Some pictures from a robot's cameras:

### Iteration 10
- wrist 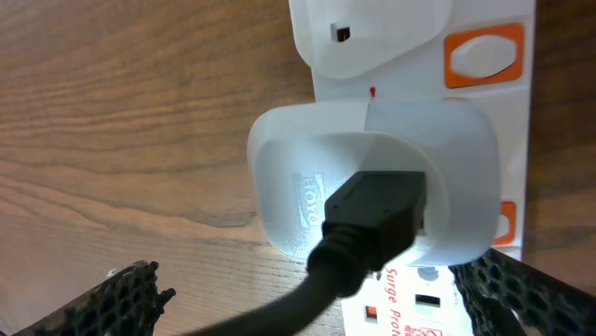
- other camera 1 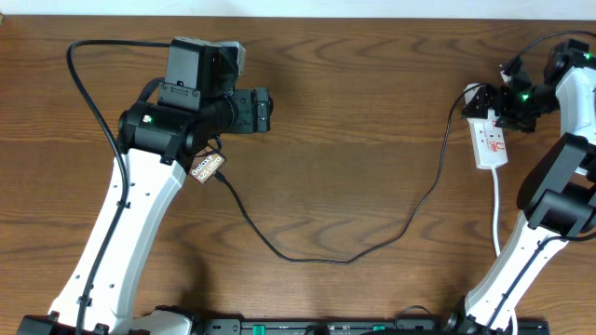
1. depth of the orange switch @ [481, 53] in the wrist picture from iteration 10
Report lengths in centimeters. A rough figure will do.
8
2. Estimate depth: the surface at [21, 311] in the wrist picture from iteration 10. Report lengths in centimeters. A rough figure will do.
37

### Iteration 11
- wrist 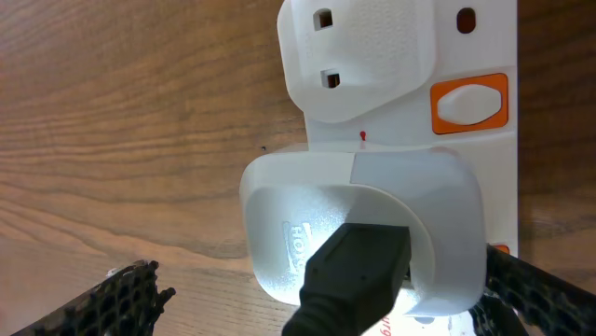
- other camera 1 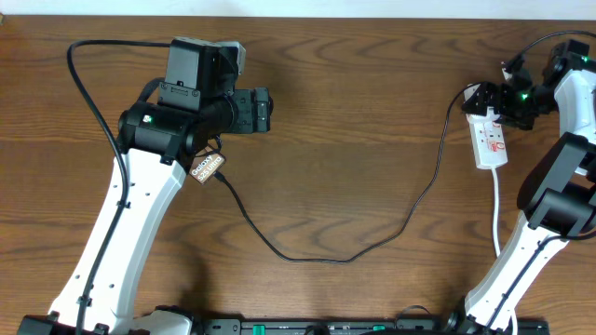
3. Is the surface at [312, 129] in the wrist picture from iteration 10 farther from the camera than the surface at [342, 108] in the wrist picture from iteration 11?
no
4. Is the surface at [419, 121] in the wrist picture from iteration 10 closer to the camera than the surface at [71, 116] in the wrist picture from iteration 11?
yes
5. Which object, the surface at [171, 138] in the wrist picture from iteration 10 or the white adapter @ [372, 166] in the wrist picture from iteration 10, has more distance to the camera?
surface at [171, 138] in the wrist picture from iteration 10
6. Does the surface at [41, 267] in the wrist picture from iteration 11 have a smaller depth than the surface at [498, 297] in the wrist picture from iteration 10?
no
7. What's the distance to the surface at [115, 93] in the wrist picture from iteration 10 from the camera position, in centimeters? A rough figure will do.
18
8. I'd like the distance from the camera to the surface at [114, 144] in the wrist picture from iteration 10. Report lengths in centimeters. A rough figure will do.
20
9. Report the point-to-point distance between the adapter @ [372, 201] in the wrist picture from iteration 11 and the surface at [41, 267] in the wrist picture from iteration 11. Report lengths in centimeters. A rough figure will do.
35
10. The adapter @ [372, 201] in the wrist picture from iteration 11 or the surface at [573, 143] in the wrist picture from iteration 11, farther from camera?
surface at [573, 143] in the wrist picture from iteration 11
